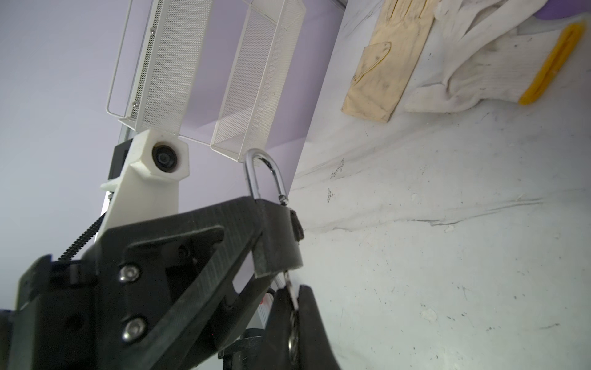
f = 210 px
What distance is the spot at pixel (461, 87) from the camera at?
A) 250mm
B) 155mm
A
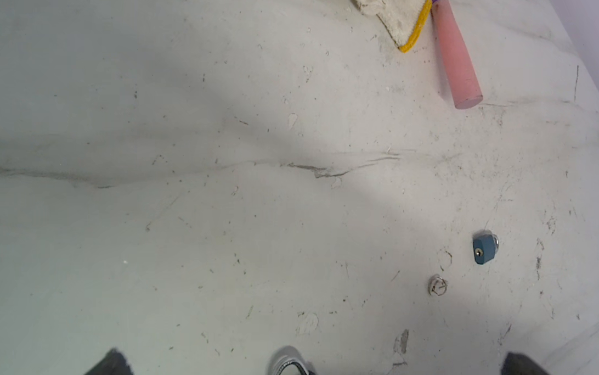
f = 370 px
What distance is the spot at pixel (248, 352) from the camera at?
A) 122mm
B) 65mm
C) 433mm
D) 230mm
D
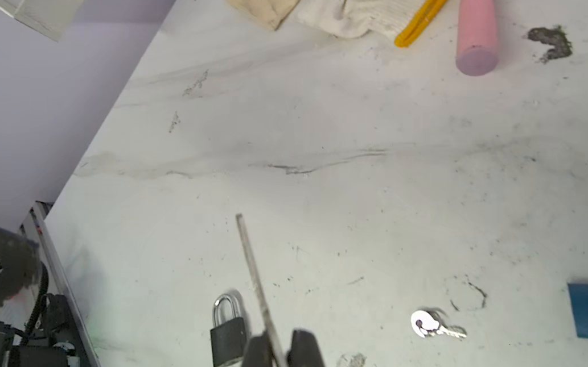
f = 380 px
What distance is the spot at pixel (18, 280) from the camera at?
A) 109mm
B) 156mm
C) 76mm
B
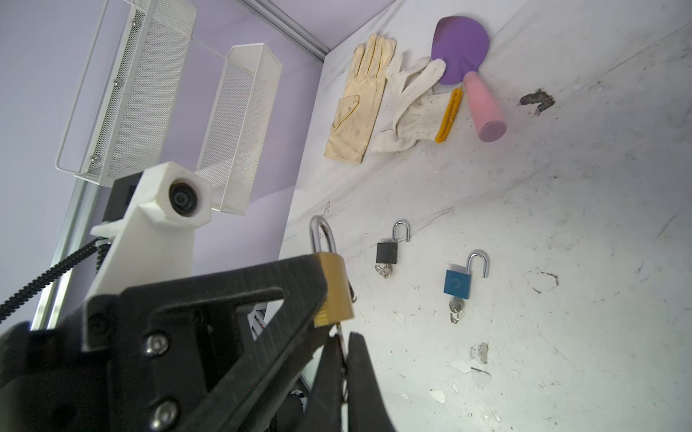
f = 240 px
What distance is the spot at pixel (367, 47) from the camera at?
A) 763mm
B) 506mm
B
